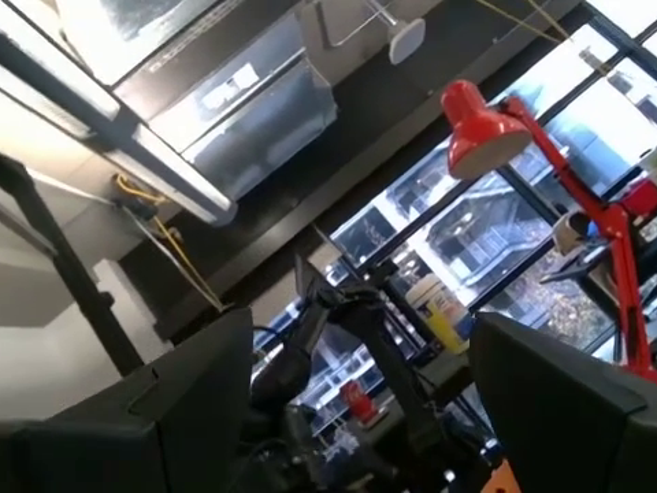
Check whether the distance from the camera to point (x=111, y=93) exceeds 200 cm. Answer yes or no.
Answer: no
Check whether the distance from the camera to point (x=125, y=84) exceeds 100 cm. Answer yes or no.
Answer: yes
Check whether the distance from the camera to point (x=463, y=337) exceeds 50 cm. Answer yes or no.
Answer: yes
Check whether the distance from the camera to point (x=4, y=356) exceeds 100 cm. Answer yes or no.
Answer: yes
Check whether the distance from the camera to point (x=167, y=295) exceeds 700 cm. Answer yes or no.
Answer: no
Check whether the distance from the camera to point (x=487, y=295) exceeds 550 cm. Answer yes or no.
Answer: no
